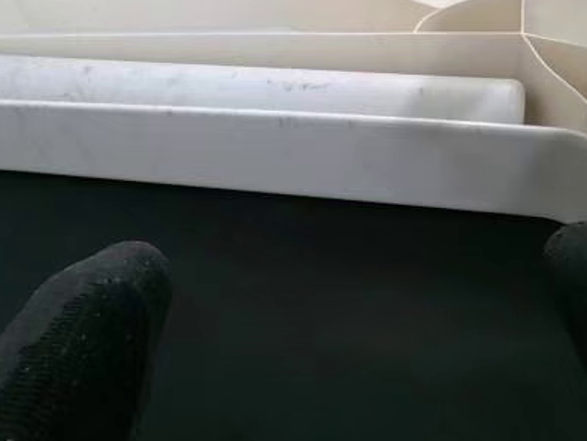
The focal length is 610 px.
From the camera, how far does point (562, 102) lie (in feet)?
0.468

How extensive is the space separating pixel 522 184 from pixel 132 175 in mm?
116

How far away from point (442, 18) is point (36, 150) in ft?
0.436

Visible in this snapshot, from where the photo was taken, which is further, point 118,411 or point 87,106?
point 87,106

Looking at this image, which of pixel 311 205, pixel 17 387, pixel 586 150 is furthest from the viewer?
pixel 311 205

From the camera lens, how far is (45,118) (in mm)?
184

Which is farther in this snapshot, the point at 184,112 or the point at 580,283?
the point at 184,112

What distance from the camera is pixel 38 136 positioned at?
19.3 cm

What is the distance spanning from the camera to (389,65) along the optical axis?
0.169 meters

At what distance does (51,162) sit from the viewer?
0.201 meters

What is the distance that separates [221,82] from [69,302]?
4.33 inches

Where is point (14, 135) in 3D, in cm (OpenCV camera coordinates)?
(-8.8, -2.7, 19.6)

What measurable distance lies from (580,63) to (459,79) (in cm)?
3.0

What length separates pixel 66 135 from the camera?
0.187 meters

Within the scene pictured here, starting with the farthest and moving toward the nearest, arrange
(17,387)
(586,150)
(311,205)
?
(311,205), (586,150), (17,387)

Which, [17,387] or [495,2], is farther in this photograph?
[495,2]

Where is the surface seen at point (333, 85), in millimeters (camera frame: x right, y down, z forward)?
(11, -36, 164)

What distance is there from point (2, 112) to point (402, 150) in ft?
0.403

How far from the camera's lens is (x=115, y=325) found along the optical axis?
0.078 meters

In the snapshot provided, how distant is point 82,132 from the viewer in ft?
0.604

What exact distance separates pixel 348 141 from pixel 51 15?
16.6 centimetres

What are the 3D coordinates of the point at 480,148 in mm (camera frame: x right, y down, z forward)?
(45, -17, 143)

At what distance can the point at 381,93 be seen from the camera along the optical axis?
16.0 centimetres
